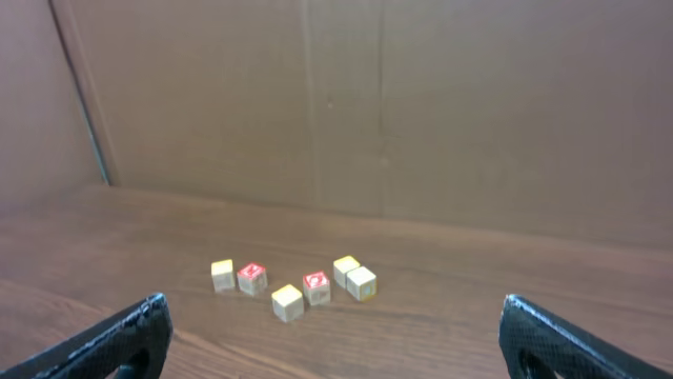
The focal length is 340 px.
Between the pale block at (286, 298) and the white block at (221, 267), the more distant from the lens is the white block.
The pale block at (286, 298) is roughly 4.0 cm across.
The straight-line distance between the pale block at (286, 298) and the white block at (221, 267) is 13.0 cm.
